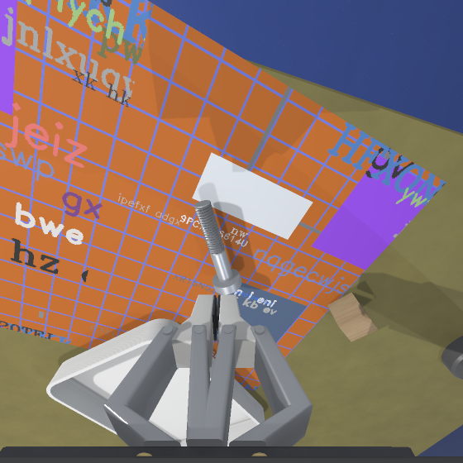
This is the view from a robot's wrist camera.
fingers -> the cube: lateral, vertical, depth? -> Right by 0.142 metres, down by 0.098 metres, forward by 0.081 metres.
alignment move for the point at (69, 356)? -> Left by 0.219 metres, down by 0.199 metres.
How far apart are the jaw tips and the bolt? -> 0.085 metres.
Along the tool's pointing axis, how far past the tip is the point at (255, 303)? -> 0.108 metres.
Exercise: find the lateral displacement from the fingertips to the point at (255, 303). -> Right by 0.037 metres.
Moving forward 0.04 metres along where it's aimed, does the hand stay short of the point at (69, 356)? -> Yes.
If the end effector travels 0.06 metres straight along where it's pointed, does it stop short of the point at (116, 166)? -> Yes.
Do we move right or left to line up with the point at (116, 166)? -> Left.
